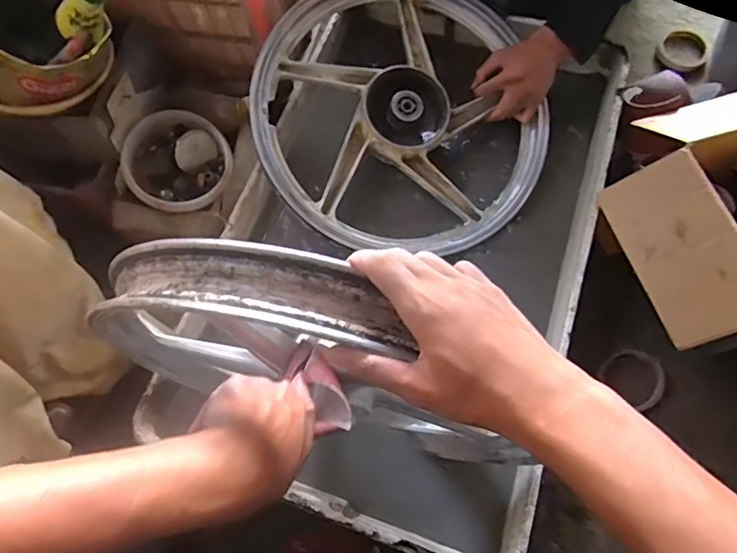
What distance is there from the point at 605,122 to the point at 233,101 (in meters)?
0.565

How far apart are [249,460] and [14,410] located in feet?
1.412

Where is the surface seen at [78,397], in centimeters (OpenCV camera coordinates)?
(-40.4, 16.9, 72.0)

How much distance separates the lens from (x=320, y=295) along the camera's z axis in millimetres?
327

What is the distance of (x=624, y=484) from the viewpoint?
0.227m

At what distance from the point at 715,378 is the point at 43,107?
95.2 cm

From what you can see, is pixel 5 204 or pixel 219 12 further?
pixel 219 12

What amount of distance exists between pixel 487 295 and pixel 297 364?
20.5 cm

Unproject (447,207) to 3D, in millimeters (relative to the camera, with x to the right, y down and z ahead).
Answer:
(120, -104, 782)

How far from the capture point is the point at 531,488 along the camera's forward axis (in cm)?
57.3

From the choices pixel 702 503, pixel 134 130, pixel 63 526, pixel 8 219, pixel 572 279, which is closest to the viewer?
pixel 702 503

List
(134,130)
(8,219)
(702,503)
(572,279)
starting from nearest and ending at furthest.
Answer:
1. (702,503)
2. (8,219)
3. (572,279)
4. (134,130)

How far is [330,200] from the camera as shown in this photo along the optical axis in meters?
0.752

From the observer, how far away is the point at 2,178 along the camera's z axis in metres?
0.634

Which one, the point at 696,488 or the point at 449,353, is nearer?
the point at 696,488

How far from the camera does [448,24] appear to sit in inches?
35.92

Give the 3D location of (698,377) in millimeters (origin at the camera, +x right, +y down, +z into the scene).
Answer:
(437, 134, 683)

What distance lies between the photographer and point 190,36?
0.842 metres

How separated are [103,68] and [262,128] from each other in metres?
0.232

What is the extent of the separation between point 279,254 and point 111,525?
0.172 m

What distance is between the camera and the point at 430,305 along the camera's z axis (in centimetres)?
28.7

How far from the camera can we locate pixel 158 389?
65.8 cm

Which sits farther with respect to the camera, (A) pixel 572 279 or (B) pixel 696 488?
(A) pixel 572 279
